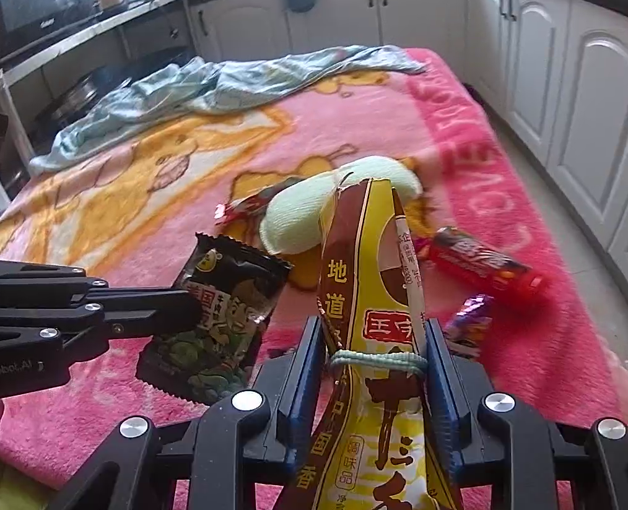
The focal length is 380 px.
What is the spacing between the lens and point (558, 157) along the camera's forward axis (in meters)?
0.962

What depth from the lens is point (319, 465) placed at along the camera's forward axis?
0.298 feet

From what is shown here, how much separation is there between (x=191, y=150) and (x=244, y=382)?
414 mm

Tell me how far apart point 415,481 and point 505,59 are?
1510 millimetres

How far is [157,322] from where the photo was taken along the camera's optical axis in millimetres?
148

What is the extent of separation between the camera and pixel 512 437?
6.3cm

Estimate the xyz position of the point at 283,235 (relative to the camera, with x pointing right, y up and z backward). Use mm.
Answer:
(-22, 14, -281)

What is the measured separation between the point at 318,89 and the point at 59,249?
0.457 meters

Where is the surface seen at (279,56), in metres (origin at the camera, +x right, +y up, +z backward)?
(-0.183, 0.900, -1.565)

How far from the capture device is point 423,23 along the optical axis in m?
1.435

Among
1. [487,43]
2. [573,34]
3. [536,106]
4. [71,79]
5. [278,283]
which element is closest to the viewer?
[278,283]

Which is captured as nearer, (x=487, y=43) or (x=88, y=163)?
(x=88, y=163)

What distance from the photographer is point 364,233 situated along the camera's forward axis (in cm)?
11.6

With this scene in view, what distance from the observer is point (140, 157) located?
516 mm

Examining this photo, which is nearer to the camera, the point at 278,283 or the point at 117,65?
the point at 278,283

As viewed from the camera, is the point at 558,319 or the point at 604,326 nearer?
the point at 558,319

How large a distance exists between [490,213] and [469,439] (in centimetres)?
27.7

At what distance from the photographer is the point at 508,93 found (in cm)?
122.4

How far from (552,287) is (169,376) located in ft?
0.819

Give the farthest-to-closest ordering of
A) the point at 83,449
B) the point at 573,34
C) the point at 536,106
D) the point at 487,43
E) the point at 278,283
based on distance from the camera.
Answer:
the point at 487,43
the point at 536,106
the point at 573,34
the point at 83,449
the point at 278,283

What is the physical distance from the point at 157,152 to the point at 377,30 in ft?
4.520

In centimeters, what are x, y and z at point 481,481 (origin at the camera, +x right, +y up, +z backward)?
(3.3, -4.9, -6.4)

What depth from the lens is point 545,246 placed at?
26.7cm
